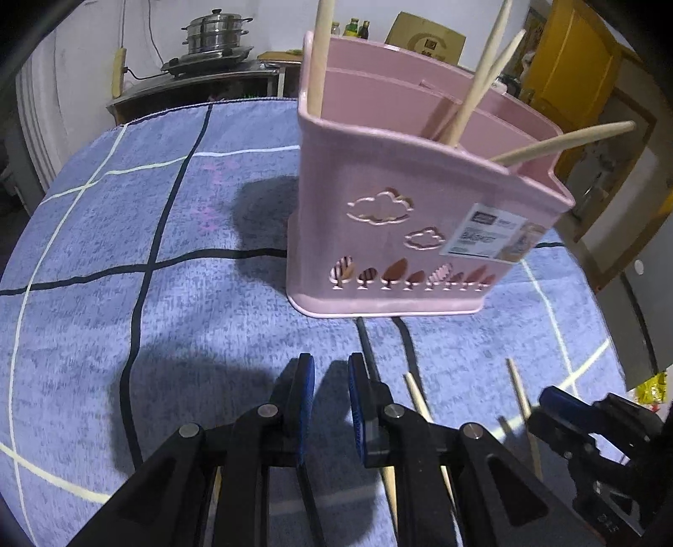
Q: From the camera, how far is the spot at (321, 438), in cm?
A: 11.4 cm
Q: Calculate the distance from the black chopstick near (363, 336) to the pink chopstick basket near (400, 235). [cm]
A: 6.5 cm
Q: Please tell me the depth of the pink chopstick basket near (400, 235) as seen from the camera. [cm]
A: 10.6 cm
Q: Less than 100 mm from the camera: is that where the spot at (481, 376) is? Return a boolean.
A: false
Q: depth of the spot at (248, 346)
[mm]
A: 132 mm
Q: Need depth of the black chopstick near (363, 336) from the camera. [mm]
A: 147 mm
